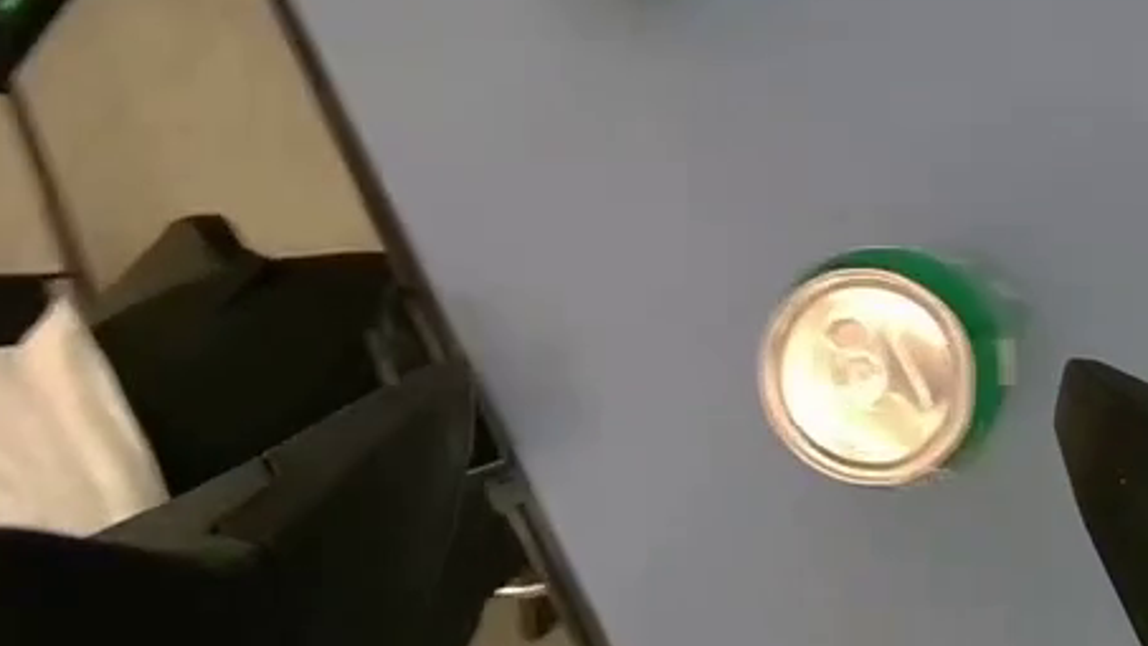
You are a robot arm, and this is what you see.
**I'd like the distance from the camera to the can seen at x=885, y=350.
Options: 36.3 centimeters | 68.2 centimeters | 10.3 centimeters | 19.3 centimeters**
19.3 centimeters

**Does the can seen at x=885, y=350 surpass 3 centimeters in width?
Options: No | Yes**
Yes

